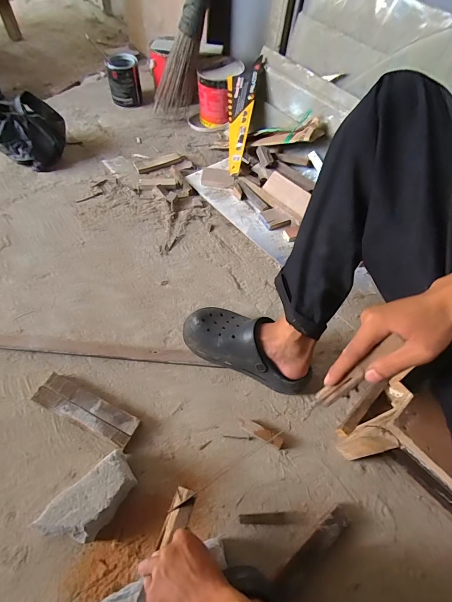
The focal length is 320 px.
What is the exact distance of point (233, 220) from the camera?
0.893 metres

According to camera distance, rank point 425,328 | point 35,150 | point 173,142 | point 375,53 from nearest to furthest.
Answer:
point 425,328 → point 375,53 → point 35,150 → point 173,142

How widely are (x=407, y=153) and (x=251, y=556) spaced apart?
642 mm

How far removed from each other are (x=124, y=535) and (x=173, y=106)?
3.968 feet

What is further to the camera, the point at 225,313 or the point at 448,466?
the point at 225,313

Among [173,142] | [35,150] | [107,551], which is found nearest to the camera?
[107,551]

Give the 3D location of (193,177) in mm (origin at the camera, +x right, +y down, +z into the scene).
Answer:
(-99, -371, 968)

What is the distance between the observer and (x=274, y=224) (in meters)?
0.867

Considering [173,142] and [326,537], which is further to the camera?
[173,142]

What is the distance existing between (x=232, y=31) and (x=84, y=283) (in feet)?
3.490

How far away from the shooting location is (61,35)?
141.2 centimetres

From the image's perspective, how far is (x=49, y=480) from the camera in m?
0.546

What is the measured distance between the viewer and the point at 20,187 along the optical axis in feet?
2.991

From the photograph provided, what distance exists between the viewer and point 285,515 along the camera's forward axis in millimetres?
532

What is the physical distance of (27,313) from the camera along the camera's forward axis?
702mm

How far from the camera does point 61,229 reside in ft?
2.772

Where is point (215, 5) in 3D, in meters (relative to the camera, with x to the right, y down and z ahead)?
(-0.032, -0.892, 0.992)

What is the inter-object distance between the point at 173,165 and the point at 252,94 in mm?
309

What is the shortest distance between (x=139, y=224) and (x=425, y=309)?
733mm

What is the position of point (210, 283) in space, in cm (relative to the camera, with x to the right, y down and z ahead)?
(-3.8, -4.0, 78.1)

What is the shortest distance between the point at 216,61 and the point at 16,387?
1.091m

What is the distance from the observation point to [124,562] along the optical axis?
490 mm

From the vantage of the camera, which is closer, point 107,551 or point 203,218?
point 107,551
